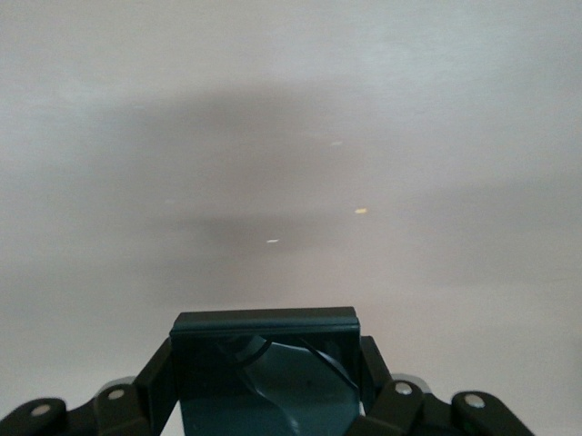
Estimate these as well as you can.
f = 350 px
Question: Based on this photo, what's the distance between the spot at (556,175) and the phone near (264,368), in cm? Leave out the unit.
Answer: 28.5

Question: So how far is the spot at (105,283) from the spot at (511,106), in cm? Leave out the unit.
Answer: 39.0

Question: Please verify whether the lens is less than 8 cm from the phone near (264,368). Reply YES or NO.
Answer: NO

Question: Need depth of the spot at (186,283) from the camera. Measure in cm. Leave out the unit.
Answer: 33.8

